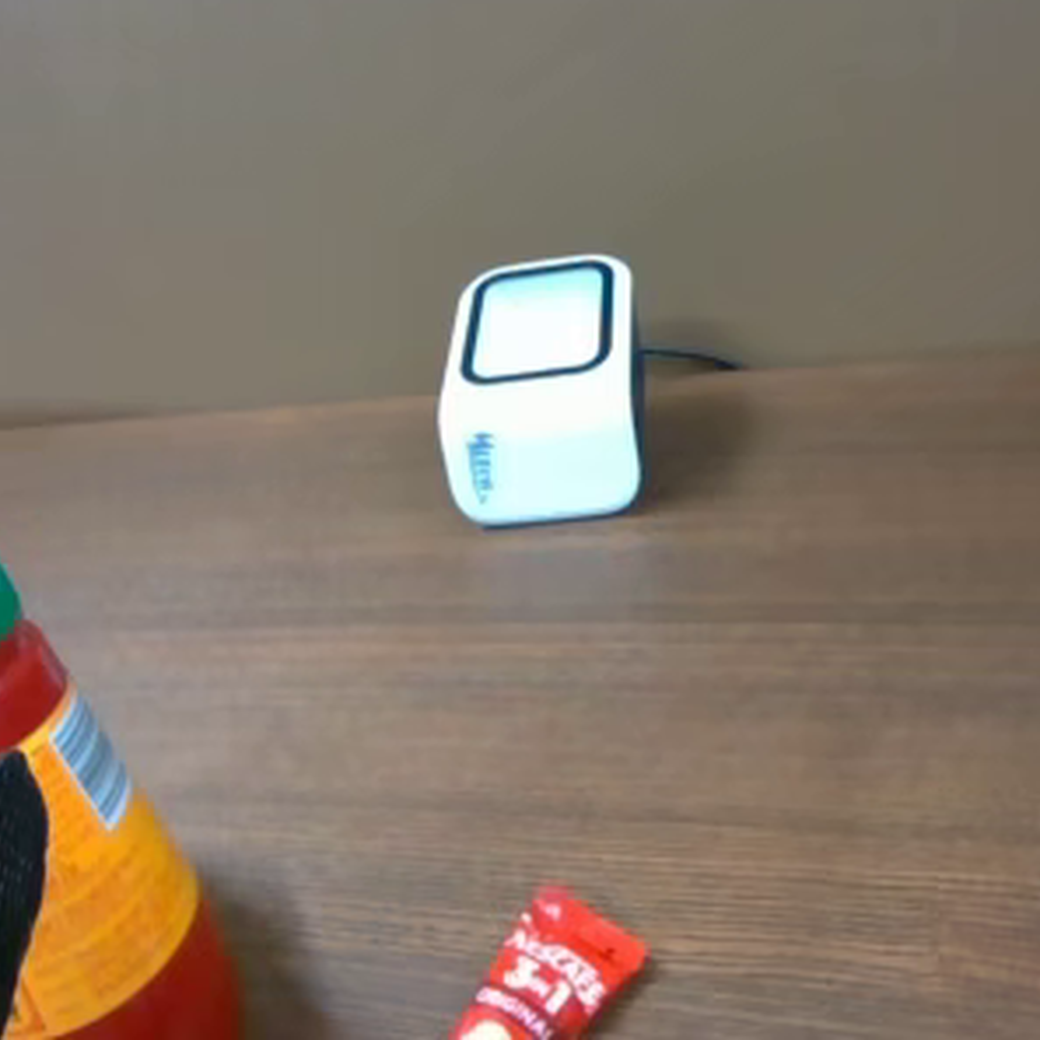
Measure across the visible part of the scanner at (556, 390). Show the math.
Physical size ≈ 9.1 cm
Edges: (444, 396), (640, 386)
Size in the image = √((640 - 444)² + (396 - 386)²) = 196 px
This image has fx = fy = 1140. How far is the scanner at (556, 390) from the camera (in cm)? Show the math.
Depth = focal length · physical size / size in the image = 1140 · 9.1 / 196 = 52.9 cm
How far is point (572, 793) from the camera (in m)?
0.36
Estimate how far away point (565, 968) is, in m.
0.29
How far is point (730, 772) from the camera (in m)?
0.36
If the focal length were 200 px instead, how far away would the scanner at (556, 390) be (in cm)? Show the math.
Depth = focal length · physical size / size in the image = 200 · 9.1 / 196 = 9.3 cm
